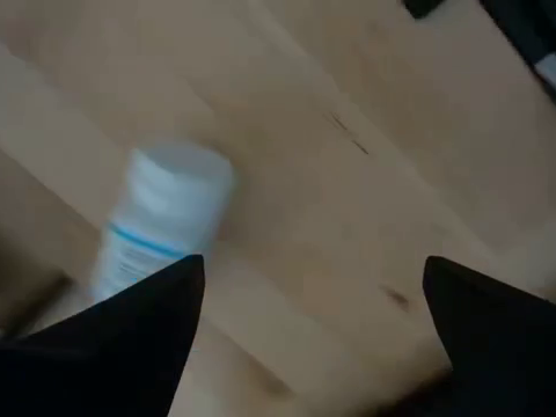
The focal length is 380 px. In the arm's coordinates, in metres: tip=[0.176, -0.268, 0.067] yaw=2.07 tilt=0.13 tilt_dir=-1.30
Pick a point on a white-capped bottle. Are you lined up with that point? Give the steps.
White-capped bottle: pixel (161, 220)
Going straight down, the gripper lands at: (329, 203)
Error right in the image ≈ -0.063 m
Error up in the image ≈ 0.005 m (as if seen from straight overhead; perspective puts the point's pixel below the landing spot)
Image right, in the arm's axes = (cos(yaw), sin(yaw)) = (cos(2.07), sin(2.07)) = (-0.479, 0.878)
Image up, in the arm's axes = (-sin(yaw), cos(yaw)) = (-0.878, -0.479)
Move = error right * image right + error up * image up = -0.063 * (-0.479, 0.878) + 0.005 * (-0.878, -0.479) = (0.026, -0.058) m
New position = tip + move = (0.176, -0.268) + (0.026, -0.058) = (0.202, -0.326) m
Length of the move = sqrt(0.026^2 + (-0.058)^2) = 0.064 m
Lined up (within 0.02 m)? 0.064 >= 0.02, so no
